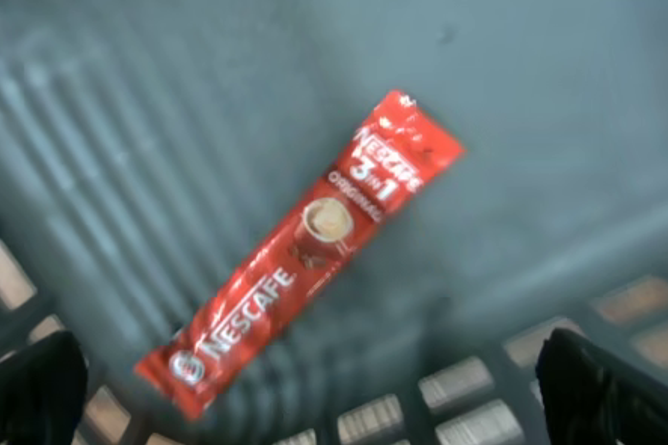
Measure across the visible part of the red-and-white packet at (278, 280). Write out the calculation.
Real size ≈ 15.0 cm
Opposite edges: (170, 397), (429, 119)
Apparent size = √((429 − 170)² + (397 − 119)²) = 380 px
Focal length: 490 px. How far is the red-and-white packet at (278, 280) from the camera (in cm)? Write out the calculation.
Depth = focal length × real size / apparent size = 490 × 15.0 / 380 = 19.3 cm
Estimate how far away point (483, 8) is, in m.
0.176
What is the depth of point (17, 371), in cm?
7.6
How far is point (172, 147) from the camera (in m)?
0.186
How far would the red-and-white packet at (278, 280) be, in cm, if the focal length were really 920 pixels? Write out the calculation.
Depth = focal length × real size / apparent size = 920 × 15.0 / 380 = 36.3 cm
